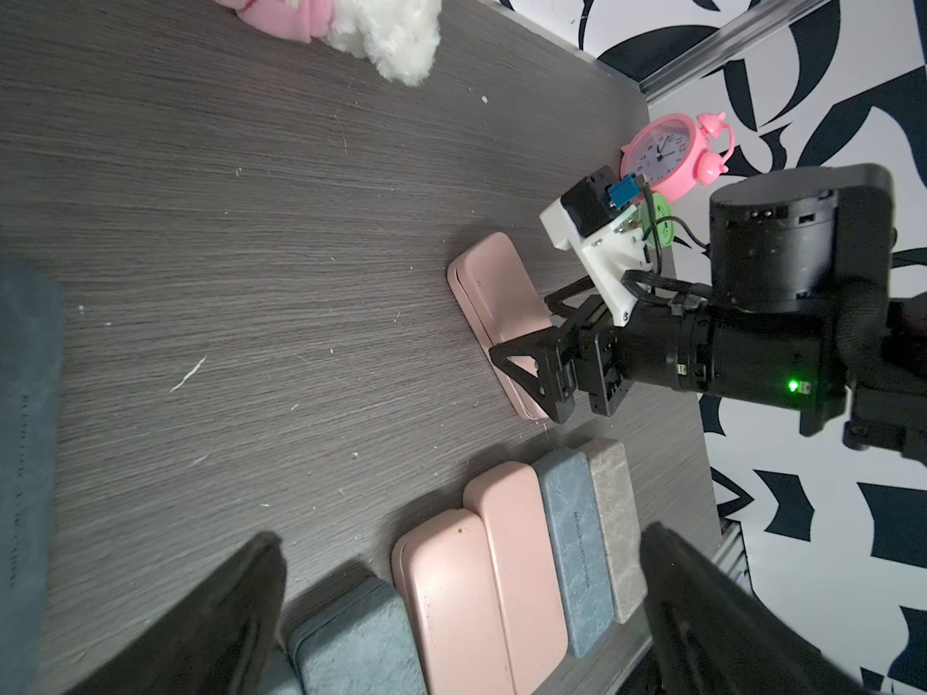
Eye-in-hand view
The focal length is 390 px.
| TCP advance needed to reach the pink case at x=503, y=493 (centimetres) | 16.5 |
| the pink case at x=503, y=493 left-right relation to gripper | right |
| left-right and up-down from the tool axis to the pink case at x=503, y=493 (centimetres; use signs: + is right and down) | (3.8, 16.2) |
